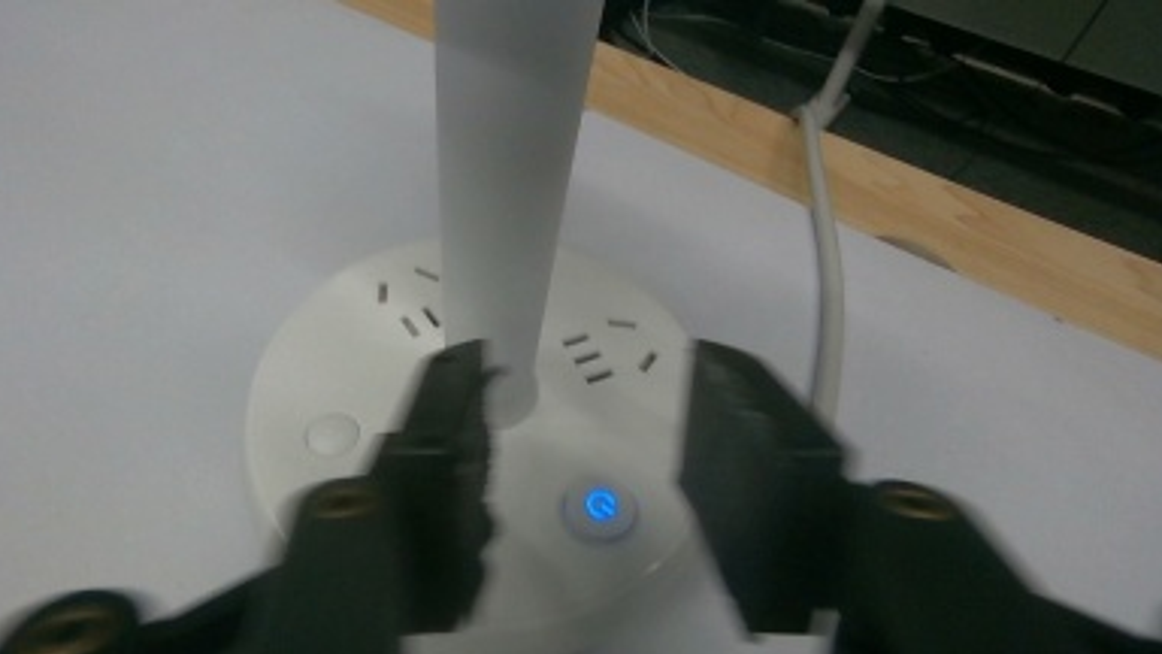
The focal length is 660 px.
Edge to edge, the button @ [600, 507] spans 16 mm.
